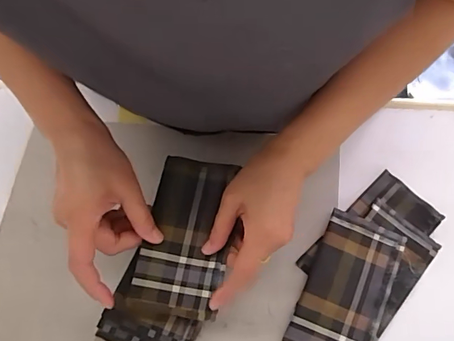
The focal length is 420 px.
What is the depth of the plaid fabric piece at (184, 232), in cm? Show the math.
Opposite edges: (210, 163), (160, 313)
Physical span ≈ 15.1 cm
Span in pixels = √((210 - 160)² + (313 - 163)²) = 158 px
Depth = focal length × physical span / span in pixels = 420 × 15.1 / 158 = 40.1 cm
